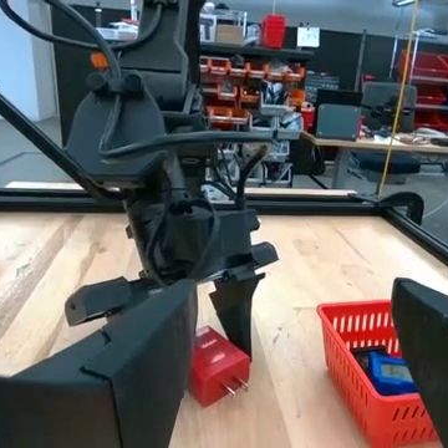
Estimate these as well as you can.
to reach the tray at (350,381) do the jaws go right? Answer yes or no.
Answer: yes
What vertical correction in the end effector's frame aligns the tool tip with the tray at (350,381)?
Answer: 163 mm down
